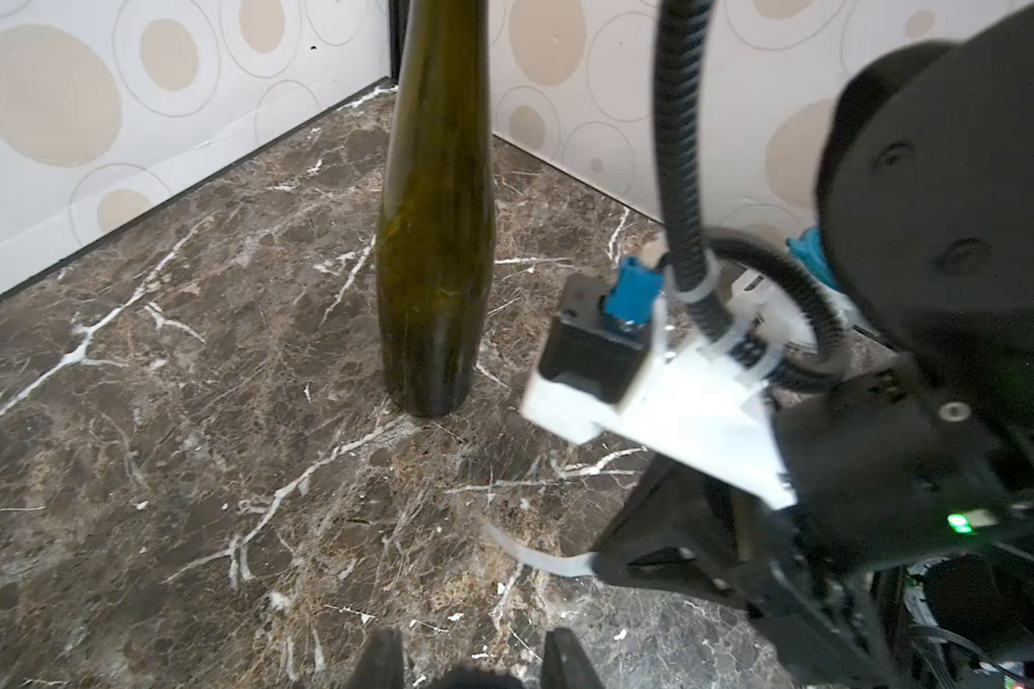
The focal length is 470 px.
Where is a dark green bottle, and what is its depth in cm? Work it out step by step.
Position in the image: (435, 259)
Opposite edges: (382, 193), (493, 193)
Size in the image = 493 - 382 = 111 px
Real size ≈ 5.9 cm
Distance = focal length * real size / size in the image = 470 * 5.9 / 111 = 25.0 cm
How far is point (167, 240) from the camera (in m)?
0.462
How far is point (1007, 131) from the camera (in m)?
0.080
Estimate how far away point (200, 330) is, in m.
0.413
